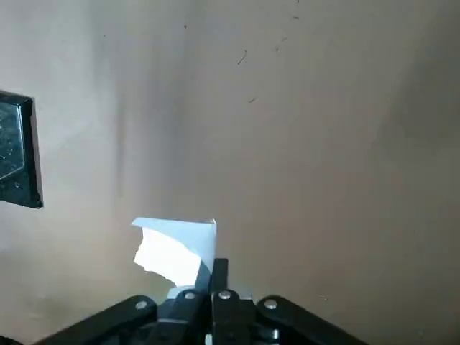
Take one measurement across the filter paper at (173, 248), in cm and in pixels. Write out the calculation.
Physical size ≈ 3.6 cm
Endpoints: (172, 281), (174, 220)
Apparent size = sqrt((174 - 172)^2 + (281 - 220)^2) = 61 px
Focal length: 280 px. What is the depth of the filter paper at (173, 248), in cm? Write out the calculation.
Depth = focal length * physical size / apparent size = 280 * 3.6 / 61 = 16.5 cm
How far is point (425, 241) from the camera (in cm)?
47.0
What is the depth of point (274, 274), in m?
0.535
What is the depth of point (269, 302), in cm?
10.3
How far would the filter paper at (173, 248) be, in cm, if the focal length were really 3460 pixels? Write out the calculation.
Depth = focal length * physical size / apparent size = 3460 * 3.6 / 61 = 204.2 cm
